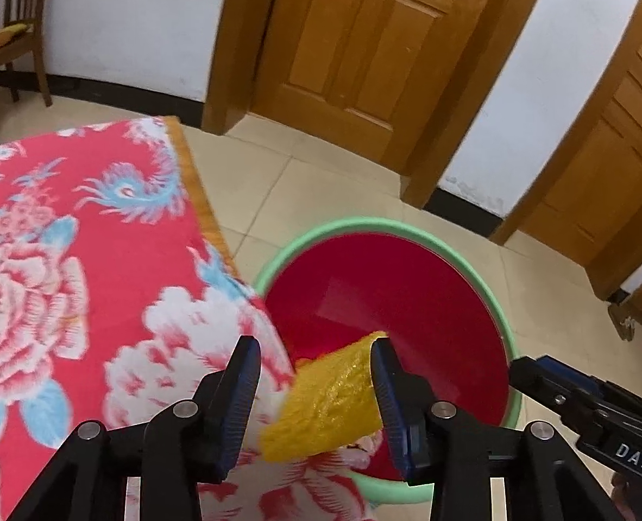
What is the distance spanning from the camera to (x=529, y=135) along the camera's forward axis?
1013 mm

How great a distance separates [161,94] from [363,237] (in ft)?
4.326

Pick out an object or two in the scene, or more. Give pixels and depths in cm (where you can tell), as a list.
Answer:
- bench (55, 268): 17.0 cm
- yellow foam net (326, 409)
- red bin (413, 300): 36.8 cm

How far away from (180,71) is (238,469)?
55.34 inches

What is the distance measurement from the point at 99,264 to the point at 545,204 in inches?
69.27

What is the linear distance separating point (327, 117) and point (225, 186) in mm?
597

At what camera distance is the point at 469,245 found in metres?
1.297

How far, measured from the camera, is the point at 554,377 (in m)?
0.139

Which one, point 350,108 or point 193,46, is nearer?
point 193,46

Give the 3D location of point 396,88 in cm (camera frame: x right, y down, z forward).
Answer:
(31.3, -70.6, 122.8)

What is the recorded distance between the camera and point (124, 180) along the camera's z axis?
0.237 m

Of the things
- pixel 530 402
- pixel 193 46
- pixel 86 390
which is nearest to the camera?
pixel 86 390

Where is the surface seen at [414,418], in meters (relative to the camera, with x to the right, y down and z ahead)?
(0.024, 0.040, 0.077)

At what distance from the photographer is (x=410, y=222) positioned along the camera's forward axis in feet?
4.159

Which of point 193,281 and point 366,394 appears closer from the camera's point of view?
point 366,394

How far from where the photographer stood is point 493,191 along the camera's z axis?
1.223 metres

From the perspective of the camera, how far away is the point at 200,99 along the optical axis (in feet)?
3.926

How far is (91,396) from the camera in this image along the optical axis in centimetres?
13.4
